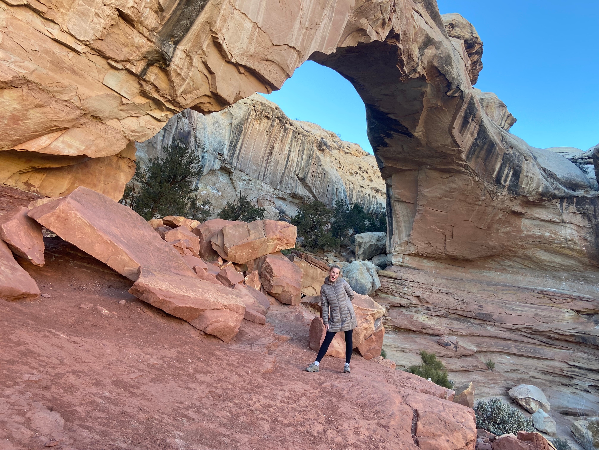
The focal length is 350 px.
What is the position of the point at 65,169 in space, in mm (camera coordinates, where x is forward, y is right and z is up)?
(7543, -5081, 1203)

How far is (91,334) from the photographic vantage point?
11.3ft

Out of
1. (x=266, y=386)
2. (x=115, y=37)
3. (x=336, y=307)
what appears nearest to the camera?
(x=266, y=386)

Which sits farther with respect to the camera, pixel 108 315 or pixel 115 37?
pixel 115 37

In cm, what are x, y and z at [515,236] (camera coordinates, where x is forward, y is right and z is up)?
(1727, 1072, -58)

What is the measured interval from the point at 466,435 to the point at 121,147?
7.30 m

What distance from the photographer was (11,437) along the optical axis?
1.73 meters

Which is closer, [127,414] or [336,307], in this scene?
[127,414]

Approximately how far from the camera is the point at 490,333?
594 inches

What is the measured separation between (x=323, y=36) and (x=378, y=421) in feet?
28.3

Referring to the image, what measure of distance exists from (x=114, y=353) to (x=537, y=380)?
1610 centimetres

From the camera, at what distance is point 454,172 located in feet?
54.7

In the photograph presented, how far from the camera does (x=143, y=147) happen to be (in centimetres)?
2336

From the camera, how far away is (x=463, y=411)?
376cm

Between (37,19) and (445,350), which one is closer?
(37,19)

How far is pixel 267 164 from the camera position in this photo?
33875 mm

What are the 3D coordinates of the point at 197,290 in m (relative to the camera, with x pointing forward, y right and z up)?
(4.67, -1.37, -0.87)

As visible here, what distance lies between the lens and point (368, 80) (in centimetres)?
1360

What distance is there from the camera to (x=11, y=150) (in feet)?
20.9

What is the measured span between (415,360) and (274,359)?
952 centimetres

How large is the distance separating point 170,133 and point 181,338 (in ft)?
75.2

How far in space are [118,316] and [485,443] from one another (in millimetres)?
4553

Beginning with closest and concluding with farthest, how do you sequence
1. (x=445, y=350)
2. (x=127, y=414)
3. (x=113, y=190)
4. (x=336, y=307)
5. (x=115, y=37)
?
(x=127, y=414) → (x=336, y=307) → (x=115, y=37) → (x=113, y=190) → (x=445, y=350)
